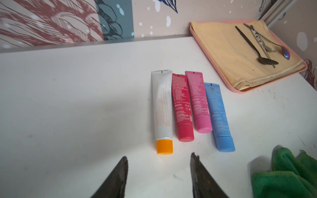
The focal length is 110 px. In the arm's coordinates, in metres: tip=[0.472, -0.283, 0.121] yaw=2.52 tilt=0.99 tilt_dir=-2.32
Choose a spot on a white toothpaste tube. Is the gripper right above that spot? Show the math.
White toothpaste tube: pixel (162, 106)
Spot straight below the gripper: (145, 162)
Offset right in the image ~ 0.026 m
Offset up in the image ~ 0.089 m
Image right, in the arm's axes = (cos(yaw), sin(yaw)) = (cos(2.52), sin(2.52)) = (-0.813, 0.582)
Image up, in the arm's axes = (-sin(yaw), cos(yaw)) = (-0.582, -0.813)
Move = offset right * image right + offset up * image up = 0.026 * (-0.813, 0.582) + 0.089 * (-0.582, -0.813) = (-0.073, -0.057) m
Target = tip + move = (0.472, -0.283) + (-0.073, -0.057) = (0.399, -0.340) m
Length of the move = sqrt((-0.073)**2 + (-0.057)**2) = 0.093 m
Lined up (within 0.02 m)? 0.093 >= 0.02, so no
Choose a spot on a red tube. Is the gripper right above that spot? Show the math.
Red tube: pixel (182, 110)
Spot straight below the gripper: (145, 162)
Offset right in the image ~ 0.066 m
Offset up in the image ~ 0.084 m
Image right, in the arm's axes = (cos(yaw), sin(yaw)) = (cos(2.52), sin(2.52)) = (-0.813, 0.582)
Image up, in the arm's axes = (-sin(yaw), cos(yaw)) = (-0.582, -0.813)
Move = offset right * image right + offset up * image up = 0.066 * (-0.813, 0.582) + 0.084 * (-0.582, -0.813) = (-0.103, -0.030) m
Target = tip + move = (0.472, -0.283) + (-0.103, -0.030) = (0.369, -0.313) m
Length of the move = sqrt((-0.103)**2 + (-0.030)**2) = 0.107 m
Lined up (within 0.02 m)? 0.107 >= 0.02, so no
